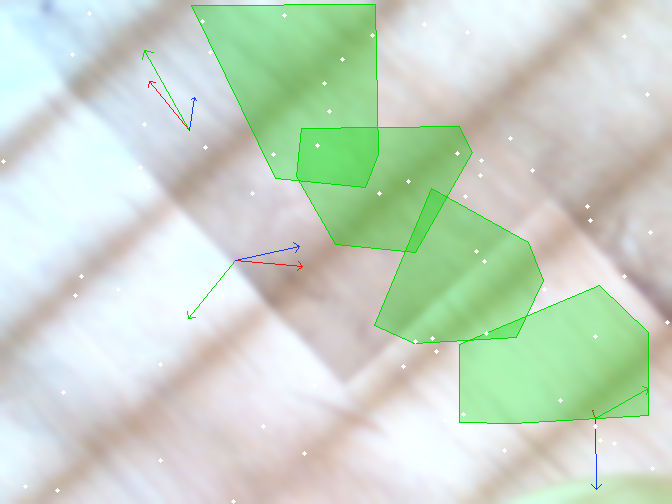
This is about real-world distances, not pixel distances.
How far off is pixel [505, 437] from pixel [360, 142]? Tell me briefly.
The Euclidean distance from pixel [360, 142] to pixel [505, 437] measures 2.3 inches.
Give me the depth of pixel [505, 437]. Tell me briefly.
The depth of pixel [505, 437] is 7.6 inches.
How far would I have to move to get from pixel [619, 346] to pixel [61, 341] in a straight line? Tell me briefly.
Pixel [619, 346] and pixel [61, 341] sit about 3.9 inches from each other.
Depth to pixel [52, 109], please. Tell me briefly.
The depth of pixel [52, 109] is 8.0 inches.
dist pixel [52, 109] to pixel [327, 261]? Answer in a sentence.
A string stretched from pixel [52, 109] to pixel [327, 261] would measure 2.2 inches.
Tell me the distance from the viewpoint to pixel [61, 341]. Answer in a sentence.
From the look of it, pixel [61, 341] is 8.0 inches from the camera.
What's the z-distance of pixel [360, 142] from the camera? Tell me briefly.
The camera is separated from pixel [360, 142] by 7.8 inches.
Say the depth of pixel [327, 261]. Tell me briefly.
Pixel [327, 261] sits 7.8 inches from the camera.
